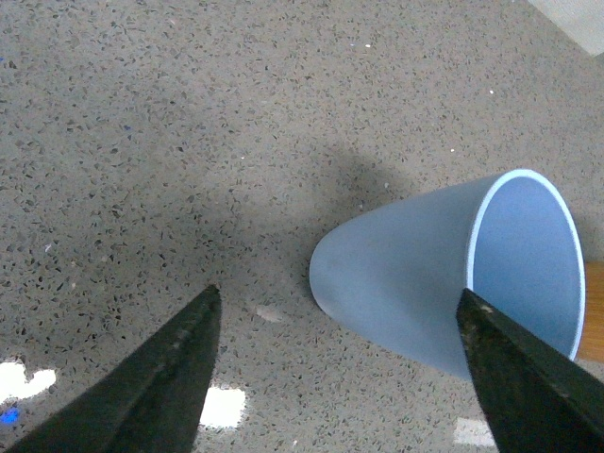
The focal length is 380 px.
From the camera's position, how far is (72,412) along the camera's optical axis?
0.060 m

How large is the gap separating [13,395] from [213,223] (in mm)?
103

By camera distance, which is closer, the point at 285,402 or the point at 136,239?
the point at 136,239

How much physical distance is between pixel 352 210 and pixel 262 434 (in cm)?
13.0

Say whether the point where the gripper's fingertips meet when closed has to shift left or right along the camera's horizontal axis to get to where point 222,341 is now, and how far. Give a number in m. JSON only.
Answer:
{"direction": "left", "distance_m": 0.047}

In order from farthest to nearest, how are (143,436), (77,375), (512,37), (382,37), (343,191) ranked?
(512,37)
(382,37)
(343,191)
(77,375)
(143,436)

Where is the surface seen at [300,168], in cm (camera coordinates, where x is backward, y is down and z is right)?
(-21.2, -3.6, -0.1)

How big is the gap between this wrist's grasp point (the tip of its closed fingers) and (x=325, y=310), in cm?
9.7

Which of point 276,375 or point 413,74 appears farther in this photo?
point 413,74

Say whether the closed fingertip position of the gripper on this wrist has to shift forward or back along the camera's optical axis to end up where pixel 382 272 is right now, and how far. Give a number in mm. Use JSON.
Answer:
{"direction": "forward", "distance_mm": 39}

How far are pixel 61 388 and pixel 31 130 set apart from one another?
10.5 cm

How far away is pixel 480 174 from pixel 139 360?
282 millimetres

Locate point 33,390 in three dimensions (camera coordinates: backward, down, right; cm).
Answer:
(-14.4, 6.1, -10.4)

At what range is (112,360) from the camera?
0.519 ft

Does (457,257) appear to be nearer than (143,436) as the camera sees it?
No

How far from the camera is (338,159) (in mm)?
225

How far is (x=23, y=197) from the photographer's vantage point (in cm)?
14.9

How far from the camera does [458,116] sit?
28.2cm

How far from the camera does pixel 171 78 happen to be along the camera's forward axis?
183 millimetres

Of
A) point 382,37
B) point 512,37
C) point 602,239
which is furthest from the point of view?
point 602,239

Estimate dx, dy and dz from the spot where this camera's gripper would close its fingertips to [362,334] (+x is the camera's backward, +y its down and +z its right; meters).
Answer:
(-0.069, 0.025, 0.019)

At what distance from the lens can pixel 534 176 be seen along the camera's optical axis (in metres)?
0.134

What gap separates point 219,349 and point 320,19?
201mm

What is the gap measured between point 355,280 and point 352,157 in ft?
0.323

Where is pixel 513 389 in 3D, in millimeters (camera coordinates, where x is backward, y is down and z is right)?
(-77, 33, 44)

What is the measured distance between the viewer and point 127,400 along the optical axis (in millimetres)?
62

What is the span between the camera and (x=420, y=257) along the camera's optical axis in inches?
4.82
